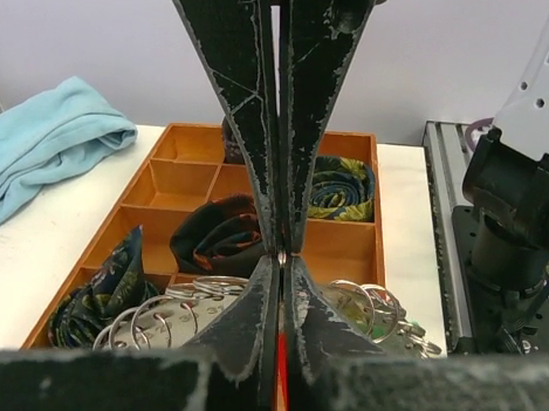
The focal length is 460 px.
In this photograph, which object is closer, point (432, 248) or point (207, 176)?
point (432, 248)

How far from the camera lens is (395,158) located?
1.969 feet

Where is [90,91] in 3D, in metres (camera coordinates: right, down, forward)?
(-0.257, -0.159, 0.646)

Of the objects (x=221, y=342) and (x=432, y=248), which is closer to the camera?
(x=221, y=342)

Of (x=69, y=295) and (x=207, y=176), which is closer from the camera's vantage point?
(x=69, y=295)

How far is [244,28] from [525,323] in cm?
37.3

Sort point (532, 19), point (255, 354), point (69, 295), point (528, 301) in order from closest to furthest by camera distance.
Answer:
point (255, 354), point (69, 295), point (528, 301), point (532, 19)

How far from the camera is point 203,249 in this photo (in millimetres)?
382

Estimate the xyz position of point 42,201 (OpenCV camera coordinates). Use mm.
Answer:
(-271, -4, 541)

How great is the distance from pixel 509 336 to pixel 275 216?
31.6 cm

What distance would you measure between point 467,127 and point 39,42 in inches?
25.80

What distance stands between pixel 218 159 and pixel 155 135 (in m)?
0.136

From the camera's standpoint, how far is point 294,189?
123mm

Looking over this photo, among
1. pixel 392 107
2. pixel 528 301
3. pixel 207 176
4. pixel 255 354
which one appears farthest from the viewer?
pixel 392 107

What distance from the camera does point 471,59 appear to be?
603 mm

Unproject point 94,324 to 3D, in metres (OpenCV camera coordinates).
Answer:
(-0.125, 0.083, 0.319)

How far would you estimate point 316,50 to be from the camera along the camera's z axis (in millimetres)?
95

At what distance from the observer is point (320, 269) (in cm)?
43.5

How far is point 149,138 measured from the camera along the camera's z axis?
25.62 inches

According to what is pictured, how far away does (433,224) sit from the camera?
507 mm

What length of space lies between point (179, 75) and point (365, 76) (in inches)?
10.86

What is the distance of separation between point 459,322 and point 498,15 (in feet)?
1.330

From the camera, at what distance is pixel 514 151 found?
0.326 m
